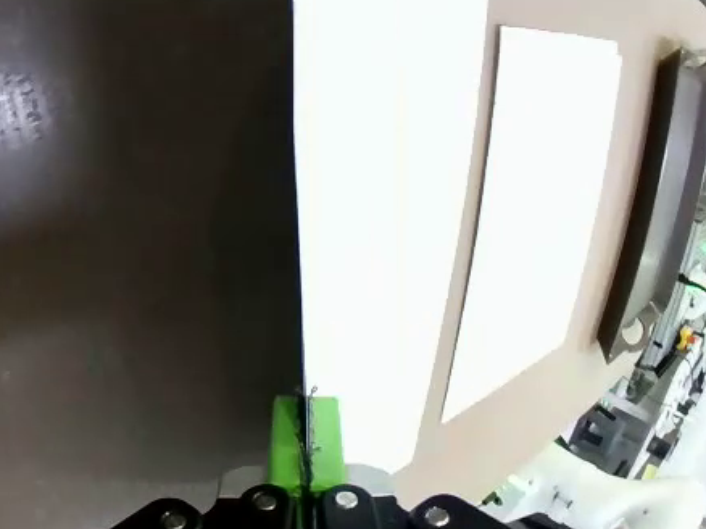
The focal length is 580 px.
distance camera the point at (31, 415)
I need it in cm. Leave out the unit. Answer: 19.6
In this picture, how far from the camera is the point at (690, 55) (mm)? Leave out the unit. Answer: 571
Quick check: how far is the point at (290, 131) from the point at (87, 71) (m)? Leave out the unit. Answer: 0.092
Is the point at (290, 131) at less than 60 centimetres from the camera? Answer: Yes.
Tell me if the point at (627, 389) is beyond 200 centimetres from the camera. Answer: Yes.
